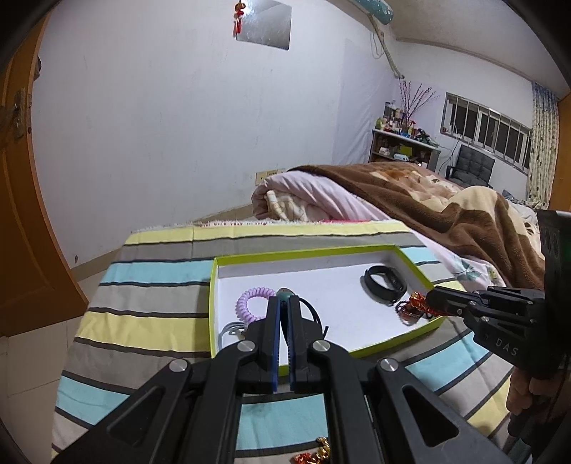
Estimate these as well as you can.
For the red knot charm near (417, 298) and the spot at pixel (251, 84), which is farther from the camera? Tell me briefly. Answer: I'd go with the spot at pixel (251, 84).
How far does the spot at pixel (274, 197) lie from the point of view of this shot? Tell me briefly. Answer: Estimated at 0.675 m.
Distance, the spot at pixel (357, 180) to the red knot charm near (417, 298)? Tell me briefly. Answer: The distance is about 0.540 m.
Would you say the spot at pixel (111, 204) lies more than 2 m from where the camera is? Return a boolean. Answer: false
